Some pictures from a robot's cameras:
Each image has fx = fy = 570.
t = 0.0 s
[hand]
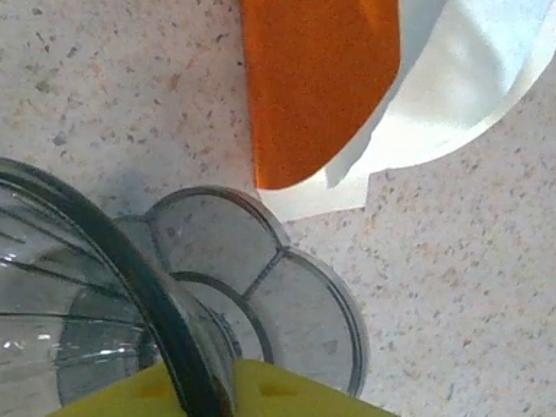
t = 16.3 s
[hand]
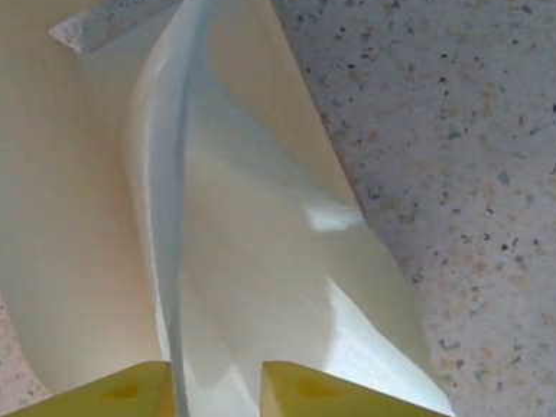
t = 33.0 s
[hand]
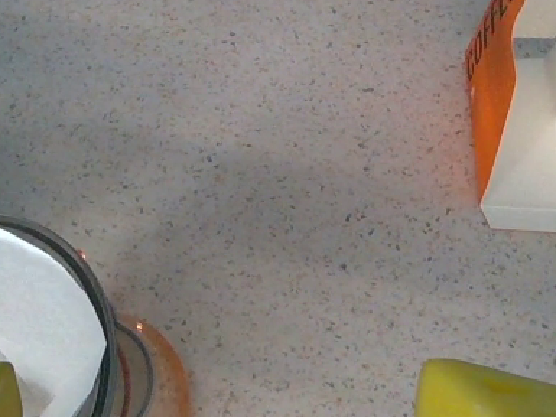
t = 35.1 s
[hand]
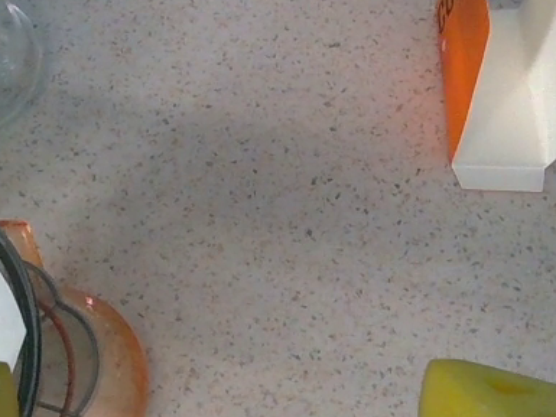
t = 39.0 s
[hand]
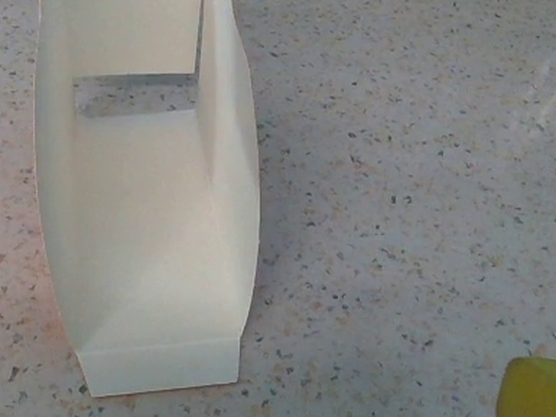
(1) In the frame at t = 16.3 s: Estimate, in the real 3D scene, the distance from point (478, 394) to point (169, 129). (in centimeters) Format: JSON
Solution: {"value_cm": 11.2}
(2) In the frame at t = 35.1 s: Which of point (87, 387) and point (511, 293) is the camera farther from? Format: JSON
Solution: {"value": "point (511, 293)"}
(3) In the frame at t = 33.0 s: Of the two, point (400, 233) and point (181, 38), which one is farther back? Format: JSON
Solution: {"value": "point (181, 38)"}
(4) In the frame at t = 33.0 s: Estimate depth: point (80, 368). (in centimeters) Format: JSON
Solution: {"value_cm": 16.5}
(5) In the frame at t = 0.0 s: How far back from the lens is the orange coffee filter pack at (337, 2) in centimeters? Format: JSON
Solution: {"value_cm": 14.8}
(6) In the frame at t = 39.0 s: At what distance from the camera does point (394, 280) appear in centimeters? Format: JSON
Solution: {"value_cm": 21.6}
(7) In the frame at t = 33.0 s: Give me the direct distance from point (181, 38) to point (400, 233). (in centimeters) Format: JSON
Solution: {"value_cm": 21.3}
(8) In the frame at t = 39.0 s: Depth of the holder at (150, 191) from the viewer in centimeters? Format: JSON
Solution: {"value_cm": 22.0}
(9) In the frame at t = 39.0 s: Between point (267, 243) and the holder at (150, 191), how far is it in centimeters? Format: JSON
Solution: {"value_cm": 5.0}
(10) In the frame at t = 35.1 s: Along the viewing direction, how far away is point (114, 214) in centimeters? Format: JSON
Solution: {"value_cm": 32.4}
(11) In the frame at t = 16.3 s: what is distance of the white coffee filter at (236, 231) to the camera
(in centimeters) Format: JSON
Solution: {"value_cm": 16.0}
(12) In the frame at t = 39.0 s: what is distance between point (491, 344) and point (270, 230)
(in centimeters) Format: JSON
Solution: {"value_cm": 8.6}
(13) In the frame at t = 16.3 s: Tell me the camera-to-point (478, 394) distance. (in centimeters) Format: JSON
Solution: {"value_cm": 16.2}
